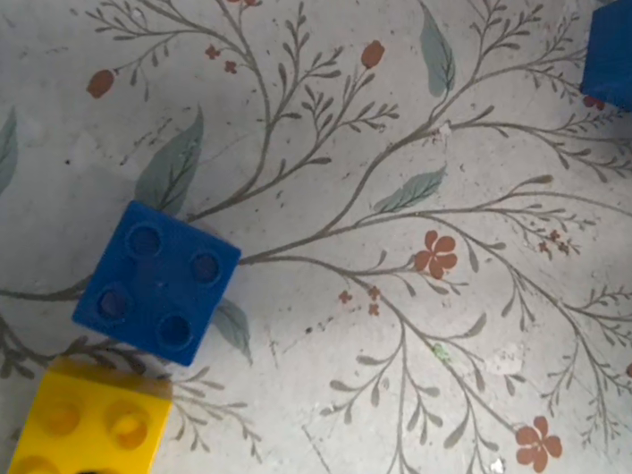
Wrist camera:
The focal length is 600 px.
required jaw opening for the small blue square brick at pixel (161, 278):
3 centimetres
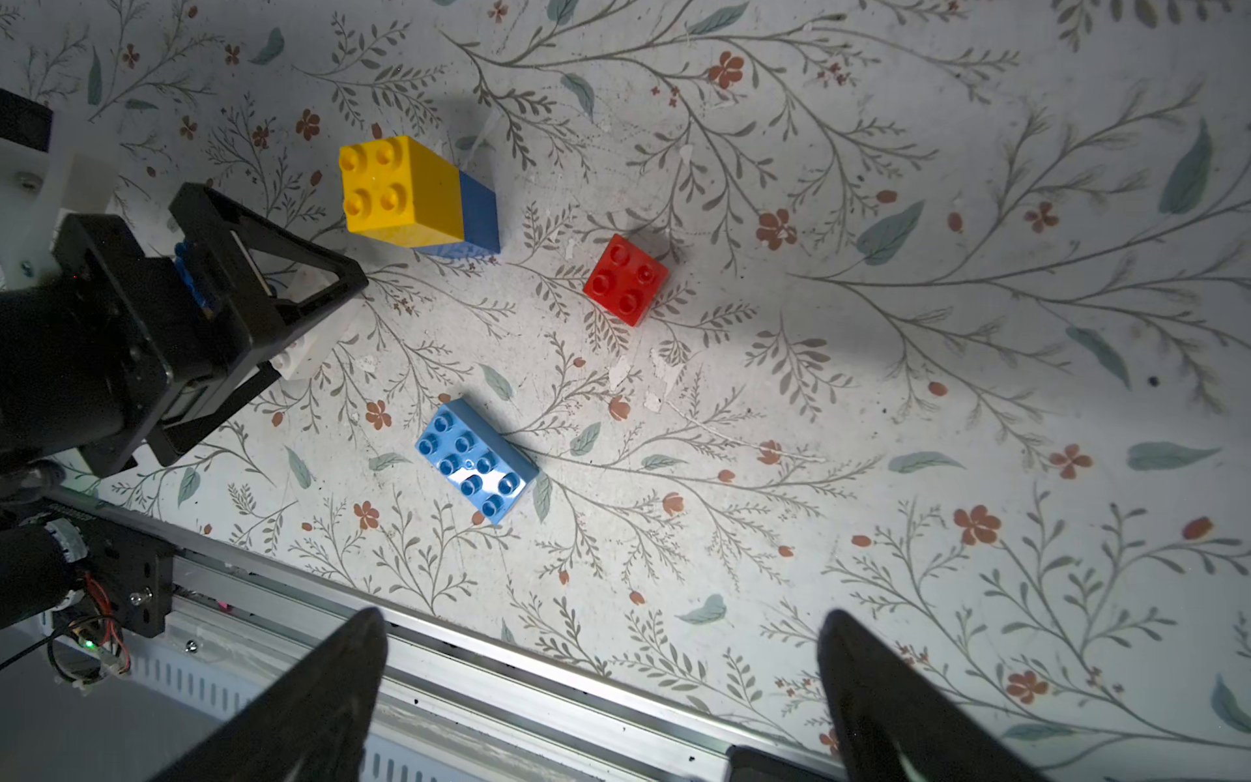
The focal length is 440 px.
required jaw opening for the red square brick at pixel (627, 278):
3 centimetres
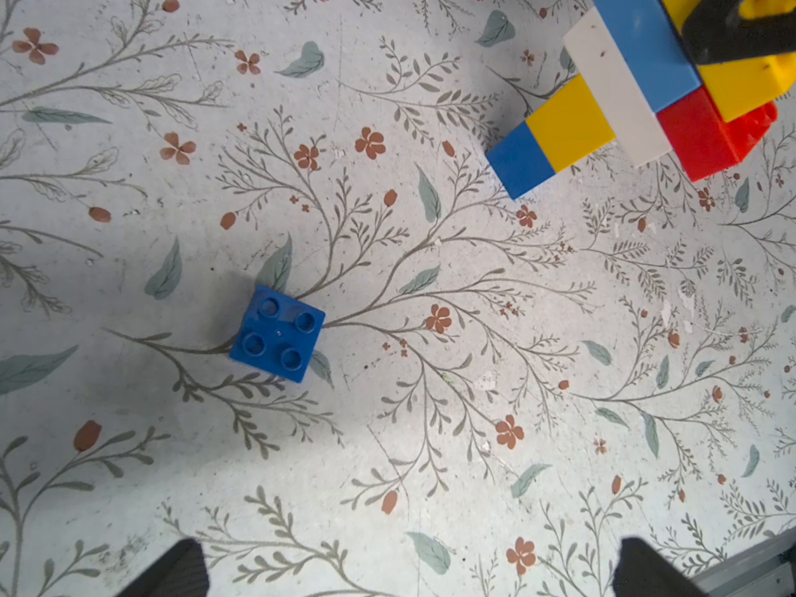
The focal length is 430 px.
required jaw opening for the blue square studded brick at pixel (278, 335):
3 centimetres
